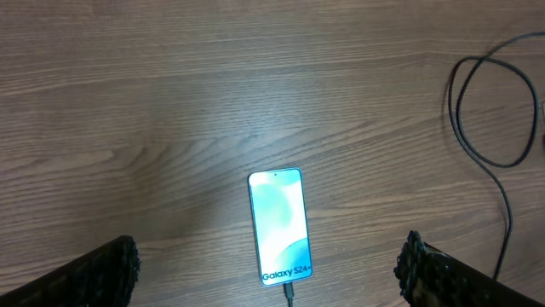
Does the point at (289, 84) or the point at (524, 65) sit farther from the camera?
the point at (524, 65)

which is deeper the point at (43, 255) or the point at (364, 69)
the point at (364, 69)

Can you tell how far the point at (81, 199) is from the camera?
34.5 cm

